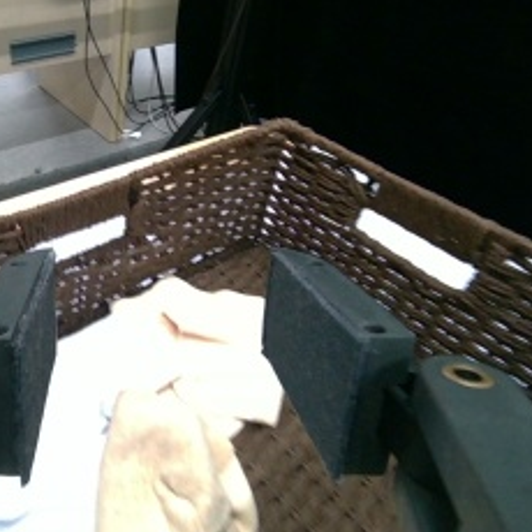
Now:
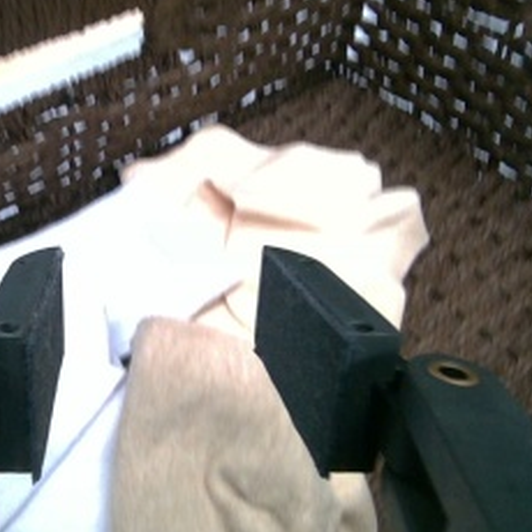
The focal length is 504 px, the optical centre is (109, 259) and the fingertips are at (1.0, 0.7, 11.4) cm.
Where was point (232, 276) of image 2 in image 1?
[176, 371]
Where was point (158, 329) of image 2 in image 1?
[128, 395]
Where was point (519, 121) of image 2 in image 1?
[359, 280]
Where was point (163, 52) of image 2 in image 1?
[136, 235]
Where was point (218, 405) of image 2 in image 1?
[159, 438]
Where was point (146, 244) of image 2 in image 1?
[124, 349]
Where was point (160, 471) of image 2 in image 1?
[125, 476]
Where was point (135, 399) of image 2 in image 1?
[112, 433]
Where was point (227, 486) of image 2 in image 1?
[164, 485]
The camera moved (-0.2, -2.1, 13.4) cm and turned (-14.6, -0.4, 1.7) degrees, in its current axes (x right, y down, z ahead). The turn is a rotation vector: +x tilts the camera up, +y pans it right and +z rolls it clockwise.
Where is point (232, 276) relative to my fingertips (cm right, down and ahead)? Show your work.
Same point in image 1: (176, 371)
Lens distortion: small
Corrected for the turn = (176, 371) rotated by (14.6, 0.4, -1.7) degrees = (179, 239)
Parallax in x = 179 - 232 = -53 px
Pixels from centre = 179 - 109 = 70 px
Depth = (focal length × move right - pixels from centre × move ahead) / parallax = (504 × (-0.2) - 70 × 13.4) / (-53) = (-100.8 - 938) / (-53) = -1038.8 / (-53) = 19.6 cm
Right of the camera = (x - centre x) × depth / focal length = (232 - 109) × 19.6 / 504 = 4.8 cm
Down from the camera = (y - centre y) × depth / focal length = (276 - 259) × 19.6 / 504 = 0.7 cm
Offset = (right, down, depth) - fingertips = (4.8, 0.7, 19.6) - (1.0, 0.7, 11.4) = (3.8, 0.0, 8.2) cm
Would the fingertips close on that exact spot? no
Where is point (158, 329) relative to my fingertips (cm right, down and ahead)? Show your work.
Same point in image 1: (128, 395)
Lens distortion: small
Corrected for the turn = (128, 395) rotated by (14.6, 0.4, -1.7) degrees = (133, 263)
Parallax in y = 263 - 329 = -66 px
Pixels from centre = 263 - 259 = 4 px
Depth = (focal length × move down - pixels from centre × move ahead) / parallax = (504 × (-2.1) - 4 × 13.4) / (-66) = (-1058.4 - 53.6) / (-66) = -1112 / (-66) = 16.8 cm
Right of the camera = (x - centre x) × depth / focal length = (158 - 109) × 16.8 / 504 = 1.6 cm
Down from the camera = (y - centre y) × depth / focal length = (329 - 259) × 16.8 / 504 = 2.3 cm
Offset = (right, down, depth) - fingertips = (1.6, 2.3, 16.8) - (1.0, 0.7, 11.4) = (0.6, 1.6, 5.4) cm
Would the fingertips close on that exact spot? no
